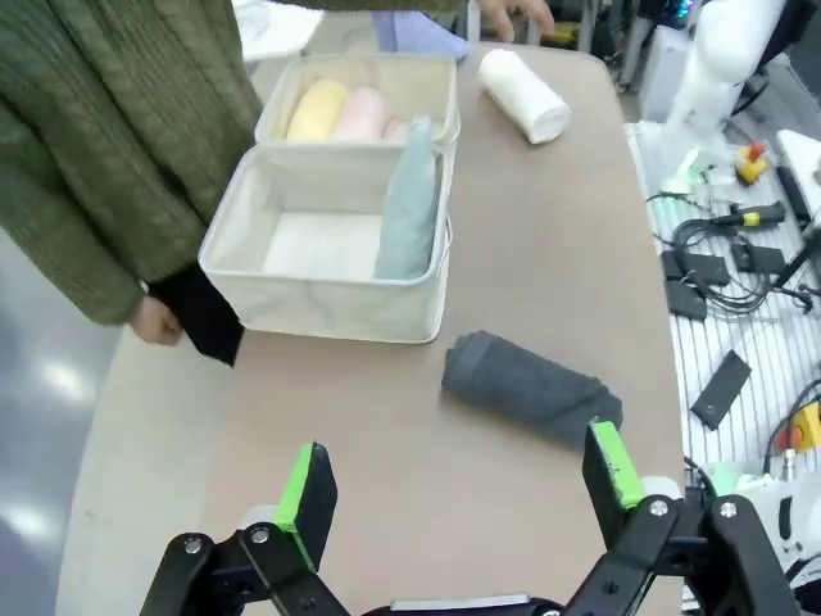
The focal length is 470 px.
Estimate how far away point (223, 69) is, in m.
0.57
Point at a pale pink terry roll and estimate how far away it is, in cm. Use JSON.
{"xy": [361, 122], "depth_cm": 69.6}
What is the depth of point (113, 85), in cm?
44.5
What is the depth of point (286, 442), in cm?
54.4
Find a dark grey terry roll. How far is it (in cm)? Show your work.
Pixel: (494, 375)
Endpoints: (521, 420), (546, 359)
Apparent size = √((546 - 521)² + (420 - 359)²) = 66 px
Real size ≈ 7.3 cm
Distance from the camera = focal length · real size / apparent size = 470 · 7.3 / 66 = 52.0 cm
